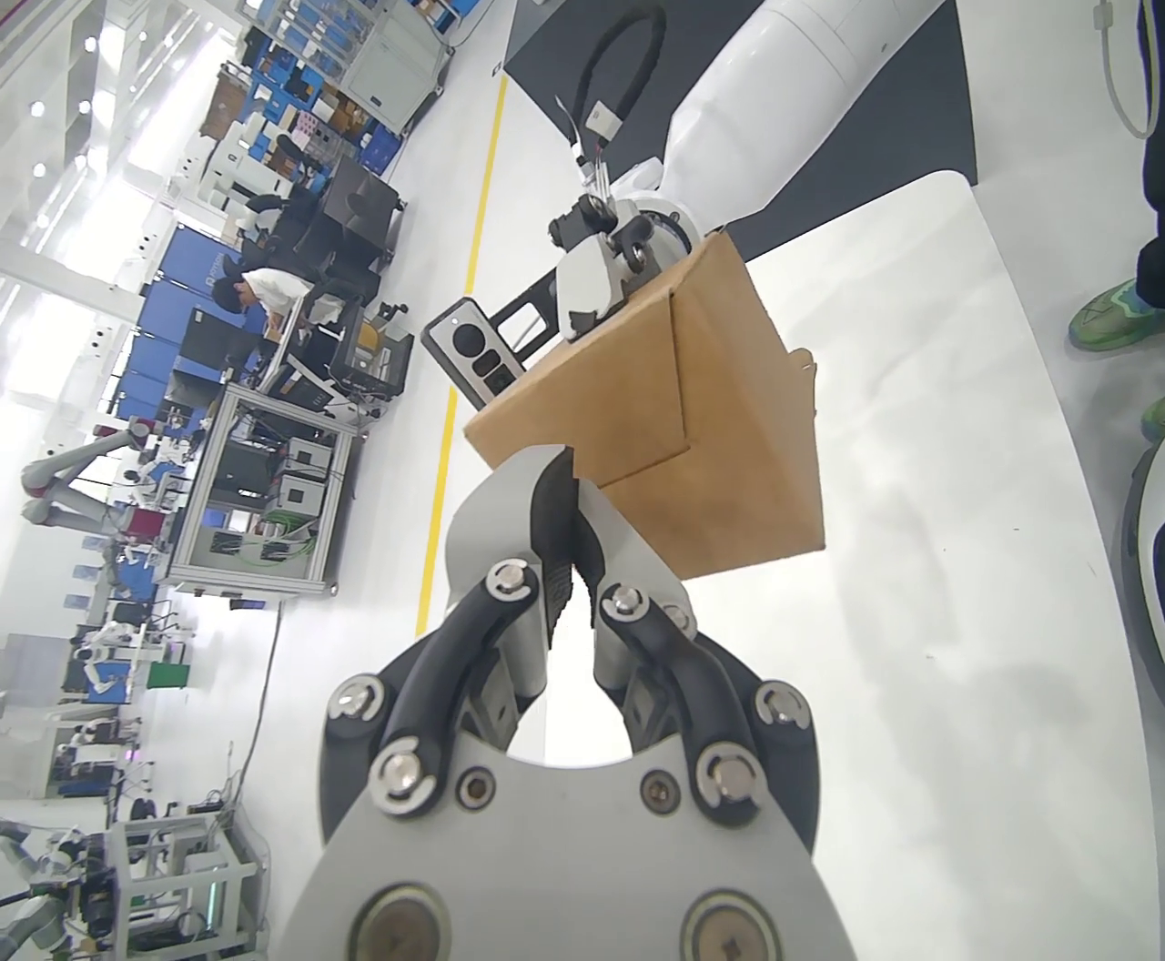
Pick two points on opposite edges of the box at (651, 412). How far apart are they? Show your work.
True size: about 8.6 cm
Endpoints: (593, 331), (758, 562)
Apparent size = sqrt((758 - 593)^2 + (562 - 331)^2) = 284 px
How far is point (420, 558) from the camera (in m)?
2.226
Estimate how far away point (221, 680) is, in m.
4.121
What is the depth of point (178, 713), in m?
5.145
